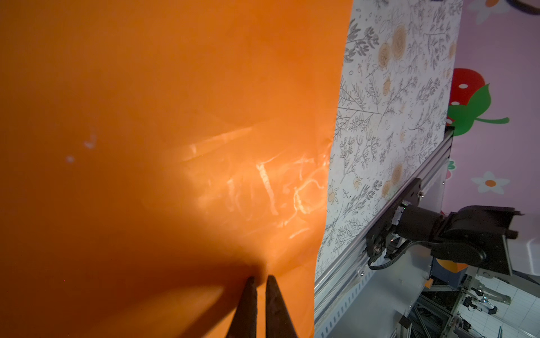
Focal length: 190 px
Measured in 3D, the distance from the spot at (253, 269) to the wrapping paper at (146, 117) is 7.4 cm.
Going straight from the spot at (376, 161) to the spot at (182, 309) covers 30.8 cm.
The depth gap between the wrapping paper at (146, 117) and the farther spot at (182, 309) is 2.5 cm.
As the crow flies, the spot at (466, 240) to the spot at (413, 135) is 17.6 cm.
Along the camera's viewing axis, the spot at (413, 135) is 35.2 cm out.
